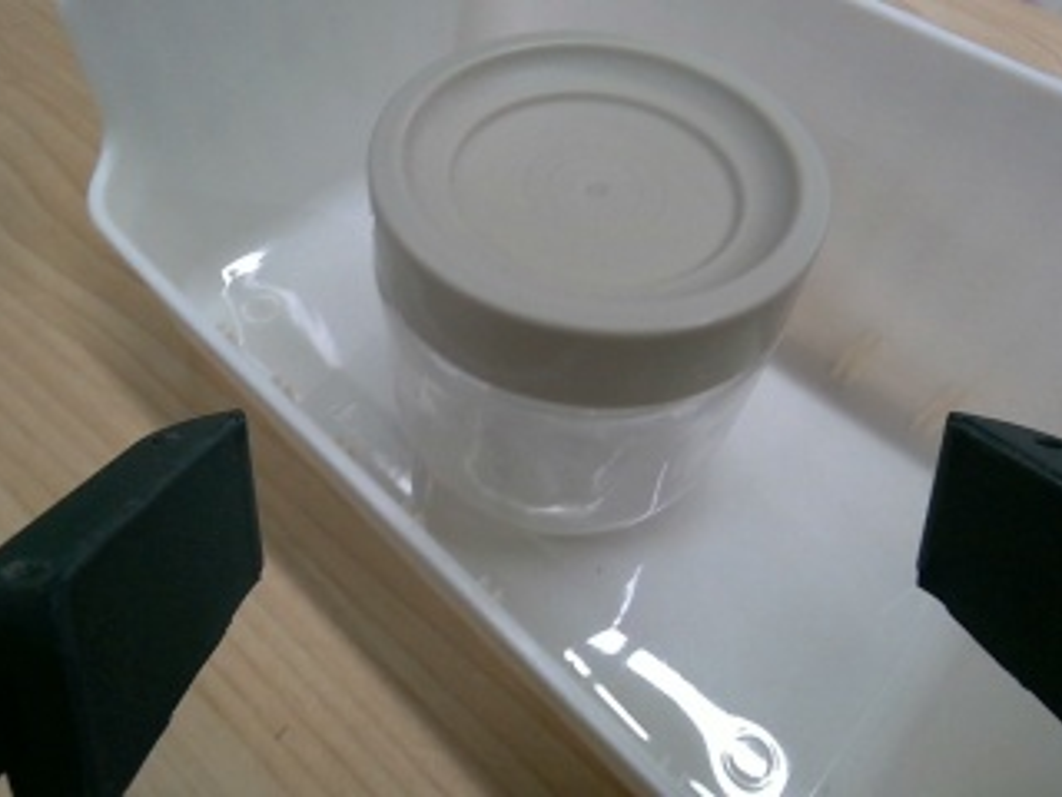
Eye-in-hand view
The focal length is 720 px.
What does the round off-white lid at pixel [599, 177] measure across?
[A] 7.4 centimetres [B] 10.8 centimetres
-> [A] 7.4 centimetres
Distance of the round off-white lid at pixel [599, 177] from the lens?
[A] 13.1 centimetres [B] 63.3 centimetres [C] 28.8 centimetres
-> [A] 13.1 centimetres
